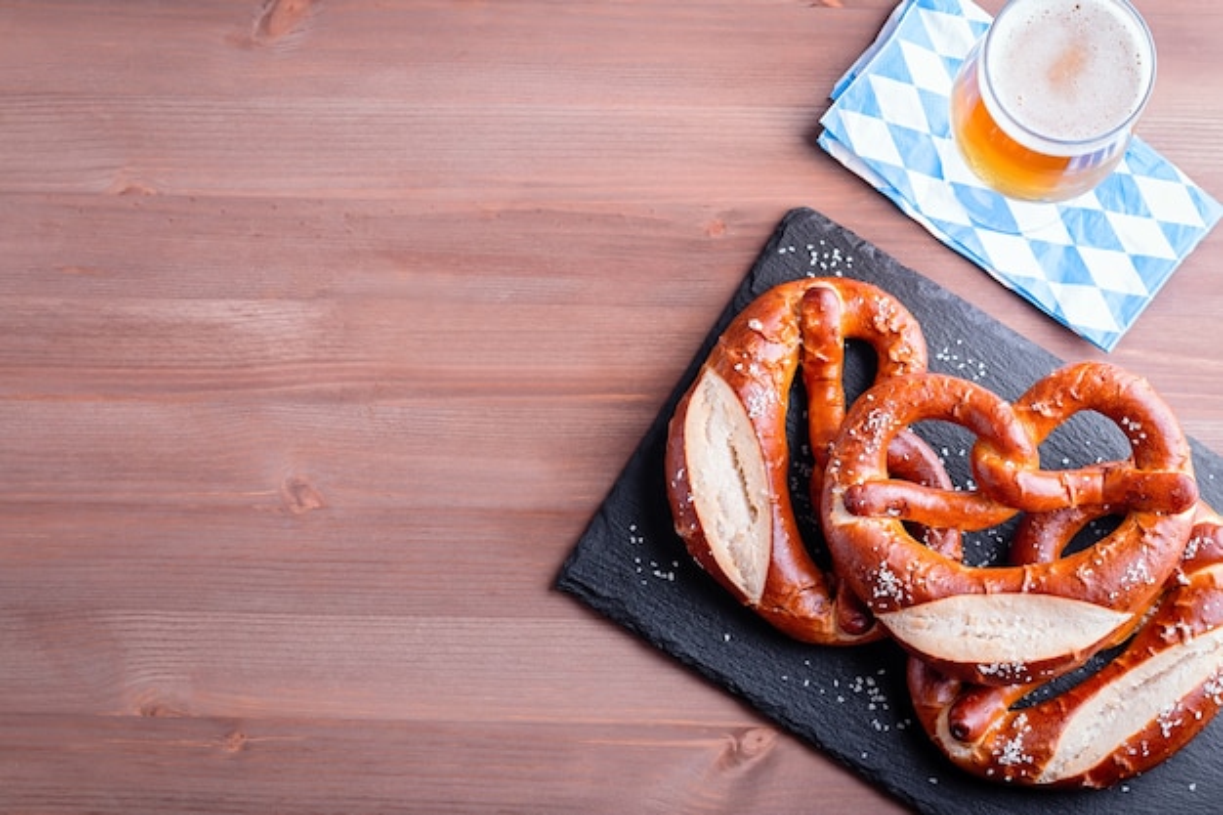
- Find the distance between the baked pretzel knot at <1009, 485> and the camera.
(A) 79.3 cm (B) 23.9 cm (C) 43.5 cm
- (A)
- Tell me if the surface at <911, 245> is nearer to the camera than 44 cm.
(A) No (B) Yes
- (A)
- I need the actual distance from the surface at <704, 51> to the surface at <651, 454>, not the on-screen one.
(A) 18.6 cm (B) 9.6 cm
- (A)
